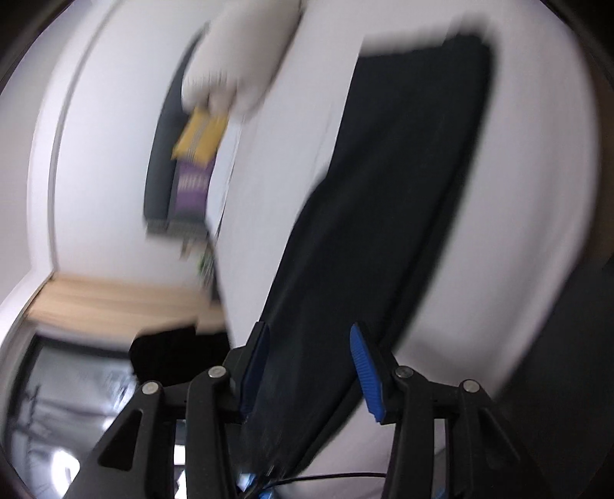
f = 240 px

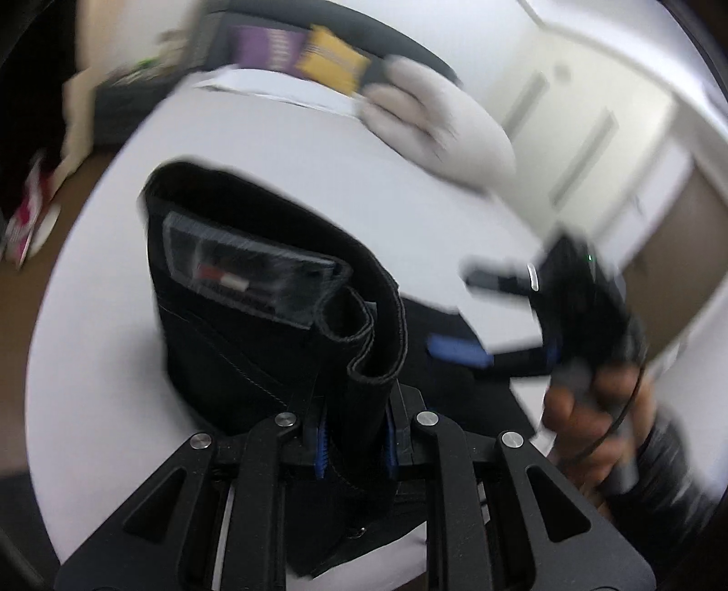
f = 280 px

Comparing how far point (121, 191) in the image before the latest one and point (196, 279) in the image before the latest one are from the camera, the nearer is point (121, 191) in the image before the latest one.
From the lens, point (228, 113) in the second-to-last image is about 3.8 feet away.
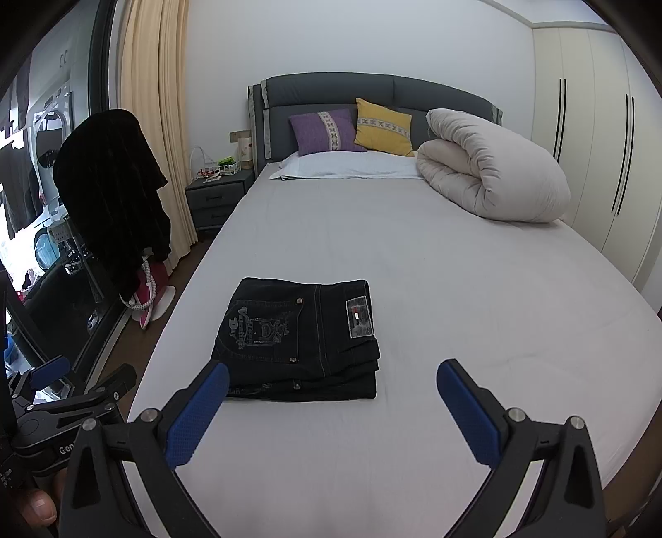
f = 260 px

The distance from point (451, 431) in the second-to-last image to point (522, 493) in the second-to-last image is 0.1 feet.
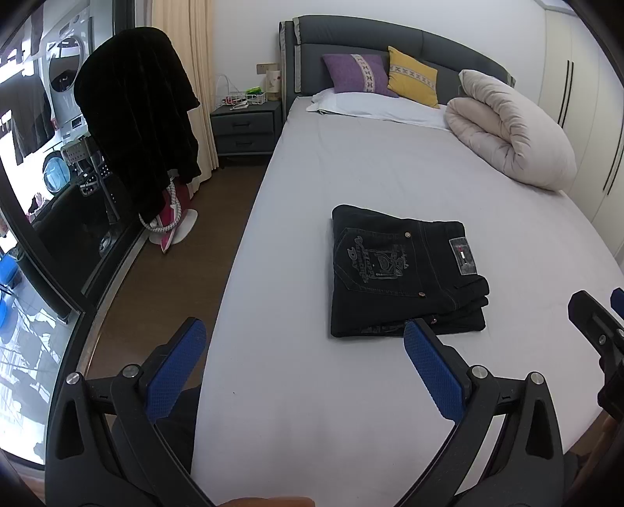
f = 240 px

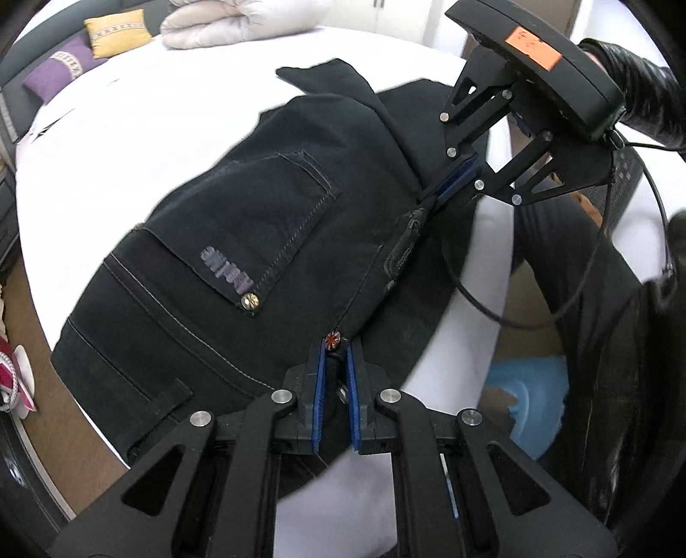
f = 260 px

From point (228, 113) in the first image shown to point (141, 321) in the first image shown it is 5.4 feet.
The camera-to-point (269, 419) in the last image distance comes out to 0.2 feet.
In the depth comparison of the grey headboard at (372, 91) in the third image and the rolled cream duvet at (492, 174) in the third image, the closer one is the rolled cream duvet.
